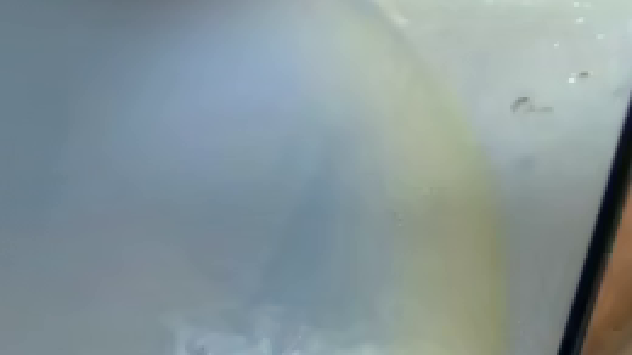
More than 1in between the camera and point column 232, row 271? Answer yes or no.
yes
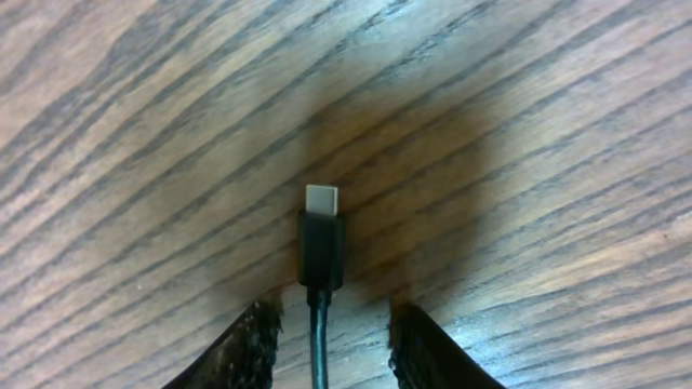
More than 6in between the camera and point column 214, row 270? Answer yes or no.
no
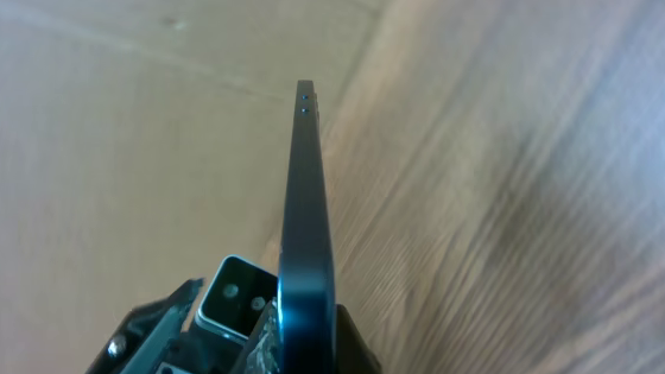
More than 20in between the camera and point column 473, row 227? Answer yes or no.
no
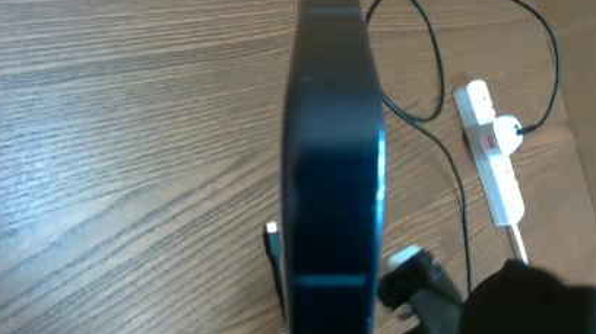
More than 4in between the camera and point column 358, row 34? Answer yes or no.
no
